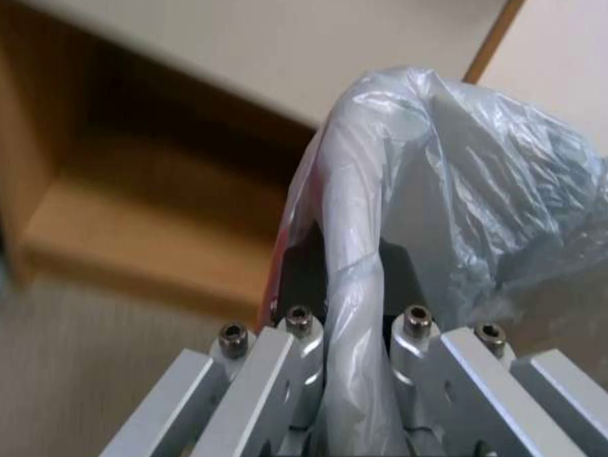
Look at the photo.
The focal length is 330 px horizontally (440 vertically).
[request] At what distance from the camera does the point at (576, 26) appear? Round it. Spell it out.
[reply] Sixty-one centimetres.
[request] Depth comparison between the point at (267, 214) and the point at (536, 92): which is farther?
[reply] The point at (536, 92).
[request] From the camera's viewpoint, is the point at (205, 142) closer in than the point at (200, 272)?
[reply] Nope.
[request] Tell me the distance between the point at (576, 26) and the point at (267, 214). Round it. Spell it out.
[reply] Sixty-five centimetres.
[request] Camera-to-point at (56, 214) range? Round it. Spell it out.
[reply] Thirty-eight centimetres.
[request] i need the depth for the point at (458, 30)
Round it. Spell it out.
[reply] Twenty-five centimetres.
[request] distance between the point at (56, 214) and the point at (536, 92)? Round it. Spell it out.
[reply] Eighty-six centimetres.
